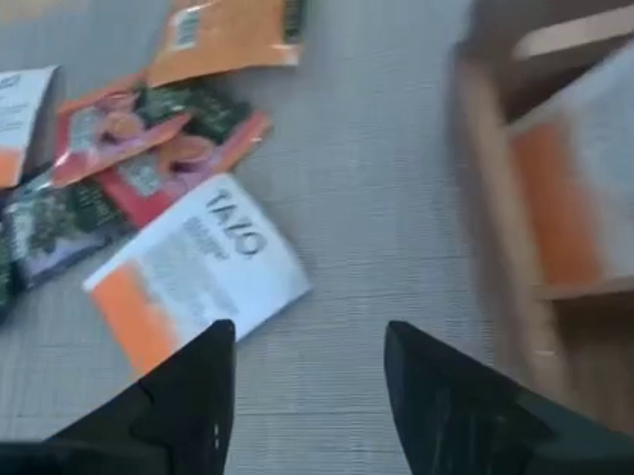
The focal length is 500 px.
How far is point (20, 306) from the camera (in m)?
0.23
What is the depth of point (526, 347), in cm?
12.4
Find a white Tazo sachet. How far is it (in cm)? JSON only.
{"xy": [208, 268], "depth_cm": 20.9}
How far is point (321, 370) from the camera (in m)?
0.18
